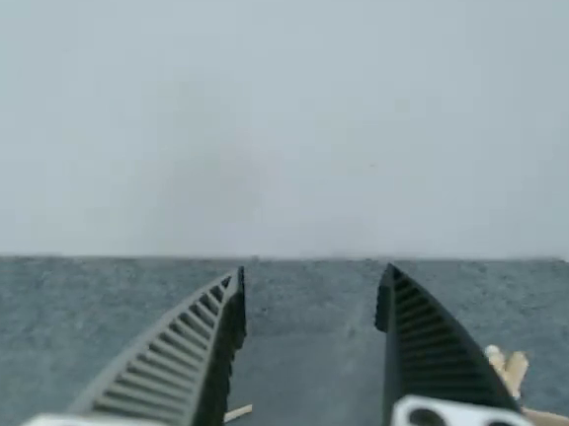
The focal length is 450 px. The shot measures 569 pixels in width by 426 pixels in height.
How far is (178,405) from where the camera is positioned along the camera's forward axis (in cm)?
8.0

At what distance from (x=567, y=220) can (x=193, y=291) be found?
41.6 centimetres

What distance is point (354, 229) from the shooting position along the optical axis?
1.485 feet

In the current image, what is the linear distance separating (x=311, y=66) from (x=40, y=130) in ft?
0.64

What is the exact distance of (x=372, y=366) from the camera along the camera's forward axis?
0.42 metres

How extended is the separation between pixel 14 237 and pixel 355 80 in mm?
305

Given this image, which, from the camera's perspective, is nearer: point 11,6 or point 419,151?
point 11,6

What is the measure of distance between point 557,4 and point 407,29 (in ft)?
0.36

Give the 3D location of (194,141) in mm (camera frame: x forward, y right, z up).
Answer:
(338, -69, 54)

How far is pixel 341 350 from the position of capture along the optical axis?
0.42 metres

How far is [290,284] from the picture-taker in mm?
445

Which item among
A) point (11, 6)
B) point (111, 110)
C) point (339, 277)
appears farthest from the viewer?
point (339, 277)

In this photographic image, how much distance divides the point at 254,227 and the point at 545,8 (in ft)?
0.94

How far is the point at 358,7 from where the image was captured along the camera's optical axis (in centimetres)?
28.7

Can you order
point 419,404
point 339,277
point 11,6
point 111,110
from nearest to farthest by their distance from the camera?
point 419,404 → point 11,6 → point 111,110 → point 339,277

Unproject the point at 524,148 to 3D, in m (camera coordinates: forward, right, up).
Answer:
(0.407, 0.217, 0.059)

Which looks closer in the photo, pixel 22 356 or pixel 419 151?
pixel 22 356

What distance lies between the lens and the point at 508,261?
593 millimetres

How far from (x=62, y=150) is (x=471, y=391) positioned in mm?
321

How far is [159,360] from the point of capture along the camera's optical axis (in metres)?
0.09

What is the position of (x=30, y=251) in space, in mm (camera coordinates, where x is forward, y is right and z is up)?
(368, -209, -32)

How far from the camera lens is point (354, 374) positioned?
0.40 meters

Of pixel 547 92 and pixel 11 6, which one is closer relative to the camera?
pixel 11 6
